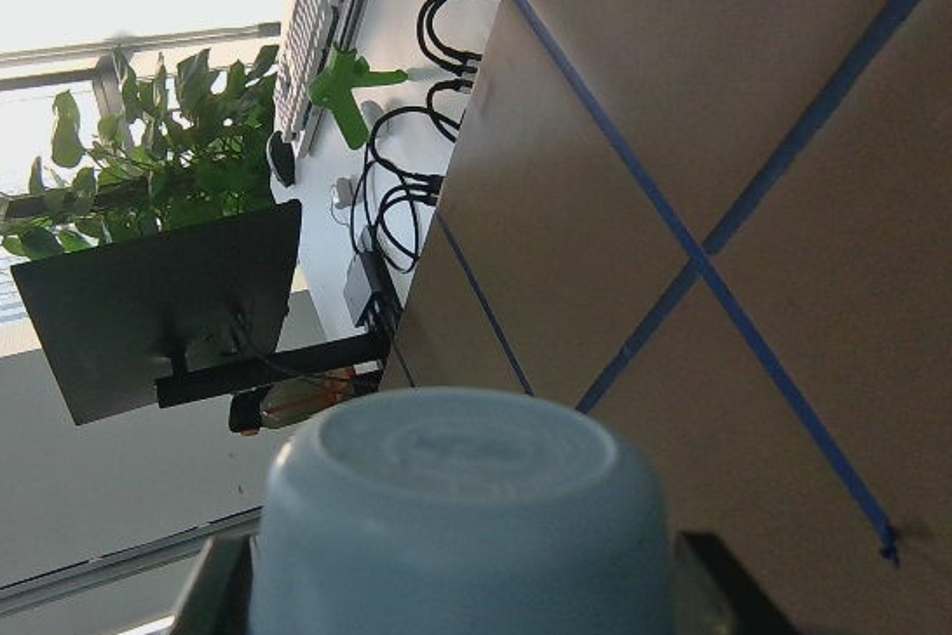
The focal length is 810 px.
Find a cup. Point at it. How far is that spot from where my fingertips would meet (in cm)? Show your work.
Where the fingertips would meet: pixel (457, 562), depth ~ 16.0 cm
Cup: pixel (469, 539), depth ~ 12.1 cm
Ahead = object depth - fingertip depth = 12.1 - 16.0 = -3.9 cm
Right of the fingertips ~ -0.1 cm
Down from the fingertips ~ -1.7 cm
Total distance = sqrt(ahead**2 + right**2 + down**2) = sqrt((-3.9)**2 + (-0.1)**2 + (-1.7)**2) = 4.3 cm
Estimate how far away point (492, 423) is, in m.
0.154
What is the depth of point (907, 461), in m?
0.338
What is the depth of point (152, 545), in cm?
123.1
